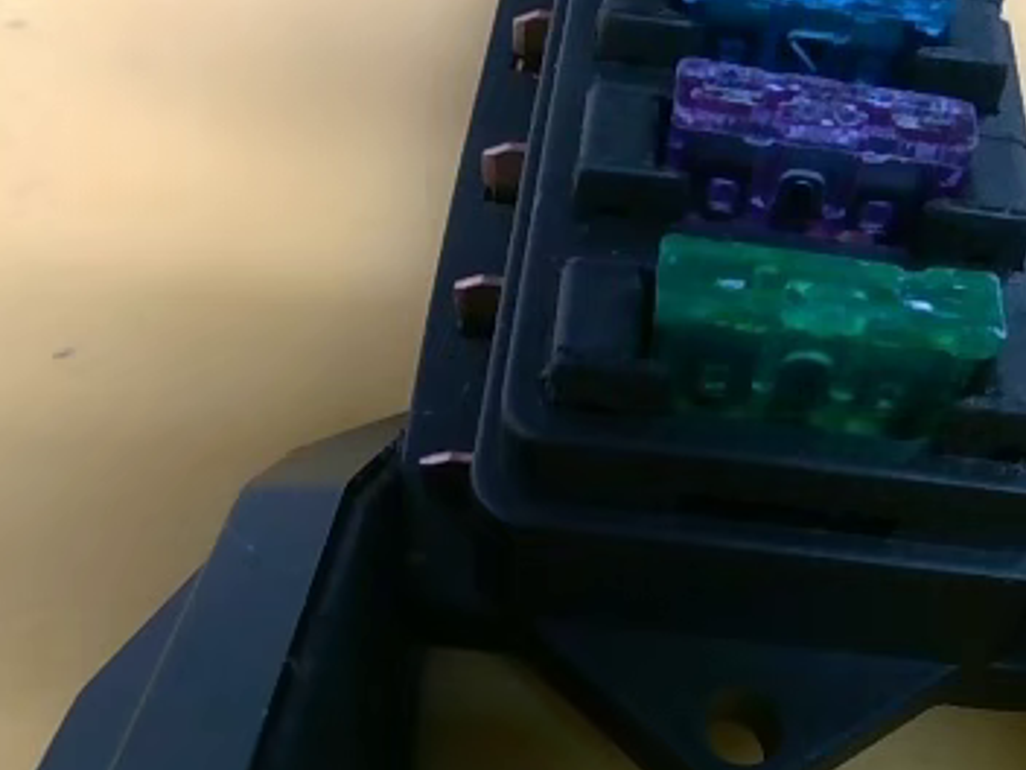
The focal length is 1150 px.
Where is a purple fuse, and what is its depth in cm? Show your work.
Position in the image: (823, 156)
Edges: (670, 132), (964, 178)
Size in pixels = sqrt((964 - 670)**2 + (178 - 132)**2) = 298 px
Real size ~ 2.2 cm
Distance = focal length * real size / size in pixels = 1150 * 2.2 / 298 = 8.5 cm
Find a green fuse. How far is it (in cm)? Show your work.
Position in the image: (765, 331)
Edges: (654, 318), (986, 361)
Size in pixels = sqrt((986 - 654)**2 + (361 - 318)**2) = 335 px
Real size ~ 2.1 cm
Distance = focal length * real size / size in pixels = 1150 * 2.1 / 335 = 7.2 cm
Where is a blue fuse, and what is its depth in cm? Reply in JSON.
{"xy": [791, 7], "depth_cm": 9.8}
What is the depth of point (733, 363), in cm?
7.2
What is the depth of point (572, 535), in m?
0.075
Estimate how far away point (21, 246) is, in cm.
11.6
